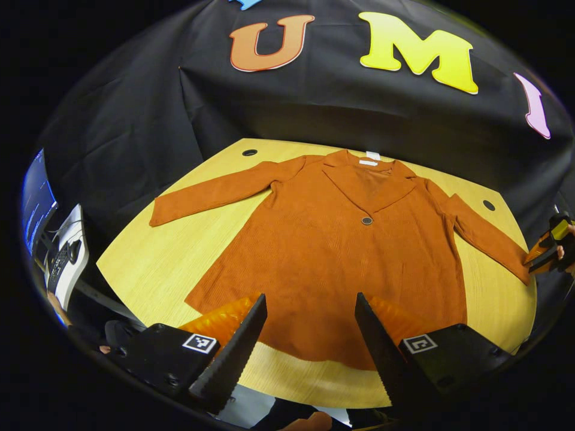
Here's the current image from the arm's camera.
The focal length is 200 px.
As for the tabletop at column 250, row 152 and the yellow wooden table at column 155, row 263, the farther away is the tabletop.
As for the orange jacket at column 329, row 257 and the surface at column 271, row 177, the farther away is the surface at column 271, row 177.
As for the surface at column 169, row 276 and the surface at column 348, row 184, the farther away is the surface at column 348, row 184.
As for the surface at column 220, row 258 and the surface at column 403, row 108, the farther away is the surface at column 403, row 108.
